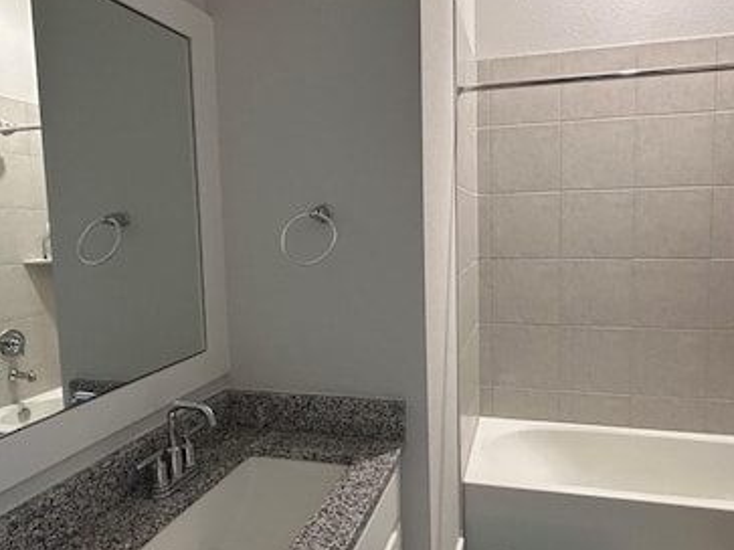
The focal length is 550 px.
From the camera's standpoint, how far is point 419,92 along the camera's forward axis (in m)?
1.41

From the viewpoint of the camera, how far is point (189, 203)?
4.96ft

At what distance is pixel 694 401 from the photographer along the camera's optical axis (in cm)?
247

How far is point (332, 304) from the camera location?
1548mm

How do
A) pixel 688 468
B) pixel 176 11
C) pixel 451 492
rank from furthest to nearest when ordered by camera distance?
pixel 688 468
pixel 451 492
pixel 176 11

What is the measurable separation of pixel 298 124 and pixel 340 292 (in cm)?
48

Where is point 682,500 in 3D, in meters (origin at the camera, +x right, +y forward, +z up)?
(1.18, 2.01, -0.84)

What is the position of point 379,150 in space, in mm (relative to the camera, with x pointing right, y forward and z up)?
(35, 1458, 334)

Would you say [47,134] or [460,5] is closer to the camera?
[47,134]

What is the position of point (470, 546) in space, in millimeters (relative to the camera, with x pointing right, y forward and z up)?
(423, 2226, -1103)

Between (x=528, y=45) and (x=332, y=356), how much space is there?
1.86m

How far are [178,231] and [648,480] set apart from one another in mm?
2314

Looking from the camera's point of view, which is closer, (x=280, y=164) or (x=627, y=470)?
(x=280, y=164)

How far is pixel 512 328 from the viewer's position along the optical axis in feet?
8.82

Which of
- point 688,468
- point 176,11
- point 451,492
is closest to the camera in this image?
point 176,11

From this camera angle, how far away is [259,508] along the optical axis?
4.66 ft

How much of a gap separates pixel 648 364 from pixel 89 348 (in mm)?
2327

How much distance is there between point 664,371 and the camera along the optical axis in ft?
8.19

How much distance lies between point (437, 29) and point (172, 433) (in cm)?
136

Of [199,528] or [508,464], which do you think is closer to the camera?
[199,528]

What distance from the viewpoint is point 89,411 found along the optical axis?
1.18 m

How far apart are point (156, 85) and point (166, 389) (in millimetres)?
779

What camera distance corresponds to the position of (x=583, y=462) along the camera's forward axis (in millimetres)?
2576
